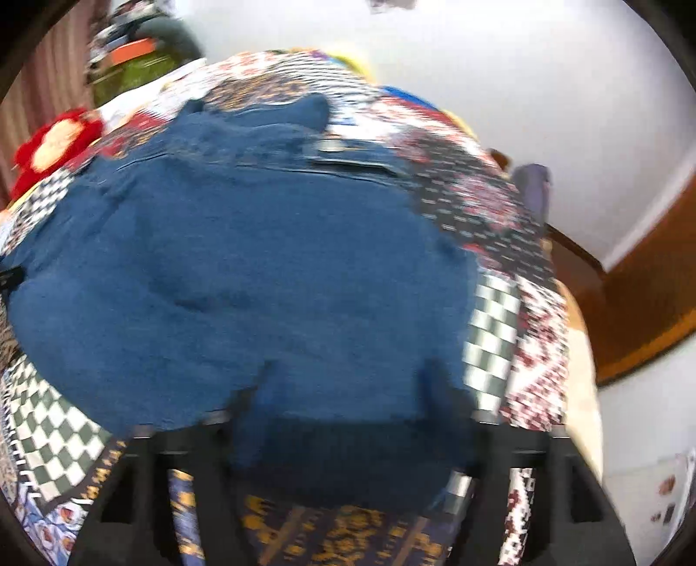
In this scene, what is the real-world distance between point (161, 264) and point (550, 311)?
12.56 inches

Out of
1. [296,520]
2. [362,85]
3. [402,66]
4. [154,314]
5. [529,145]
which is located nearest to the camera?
[296,520]

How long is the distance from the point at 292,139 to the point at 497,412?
0.250m

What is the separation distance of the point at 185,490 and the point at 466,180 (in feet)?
1.328

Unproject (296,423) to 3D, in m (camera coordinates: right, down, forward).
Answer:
(-0.026, 0.063, 0.117)

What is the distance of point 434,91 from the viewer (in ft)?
3.149

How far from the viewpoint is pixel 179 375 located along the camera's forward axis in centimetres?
12.3

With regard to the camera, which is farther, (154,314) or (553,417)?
(553,417)

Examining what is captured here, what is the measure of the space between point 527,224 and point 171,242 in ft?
1.276

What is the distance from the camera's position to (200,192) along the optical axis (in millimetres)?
154

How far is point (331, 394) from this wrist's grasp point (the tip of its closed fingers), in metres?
0.018

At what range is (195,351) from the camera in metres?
0.129

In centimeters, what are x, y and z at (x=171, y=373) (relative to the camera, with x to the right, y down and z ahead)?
(-10.1, 4.5, 12.2)

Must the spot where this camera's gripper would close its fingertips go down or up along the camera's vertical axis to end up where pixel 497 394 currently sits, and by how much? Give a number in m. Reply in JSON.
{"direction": "down", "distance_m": 0.036}

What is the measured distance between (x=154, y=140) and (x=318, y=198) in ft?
0.523

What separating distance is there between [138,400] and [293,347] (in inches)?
4.03

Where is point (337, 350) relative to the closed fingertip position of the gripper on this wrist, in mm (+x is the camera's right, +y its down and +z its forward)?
(-8, -6, 11)

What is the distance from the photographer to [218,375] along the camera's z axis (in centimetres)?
12.7

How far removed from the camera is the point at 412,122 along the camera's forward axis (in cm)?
40.7

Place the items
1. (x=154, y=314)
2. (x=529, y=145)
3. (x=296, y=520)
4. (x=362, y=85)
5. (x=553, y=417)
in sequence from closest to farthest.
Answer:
1. (x=296, y=520)
2. (x=154, y=314)
3. (x=553, y=417)
4. (x=362, y=85)
5. (x=529, y=145)

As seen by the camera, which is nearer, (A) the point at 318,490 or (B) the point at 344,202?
(A) the point at 318,490

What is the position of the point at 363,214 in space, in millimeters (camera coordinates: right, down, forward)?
(8, -51, 169)

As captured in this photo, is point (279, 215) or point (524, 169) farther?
point (524, 169)

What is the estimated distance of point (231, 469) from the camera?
58 millimetres

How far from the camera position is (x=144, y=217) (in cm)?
13.7

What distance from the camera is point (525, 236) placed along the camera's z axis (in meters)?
0.278

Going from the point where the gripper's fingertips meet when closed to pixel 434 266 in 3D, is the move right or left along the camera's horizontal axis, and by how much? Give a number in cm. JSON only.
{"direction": "right", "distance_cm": 5.4}
